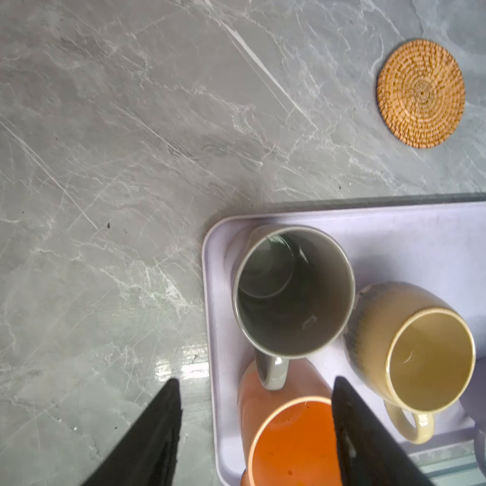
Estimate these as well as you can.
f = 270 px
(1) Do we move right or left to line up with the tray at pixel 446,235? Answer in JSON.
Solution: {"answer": "right"}
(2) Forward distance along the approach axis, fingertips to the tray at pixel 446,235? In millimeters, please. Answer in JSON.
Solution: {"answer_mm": 223}
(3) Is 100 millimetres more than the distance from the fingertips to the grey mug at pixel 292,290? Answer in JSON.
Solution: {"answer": false}
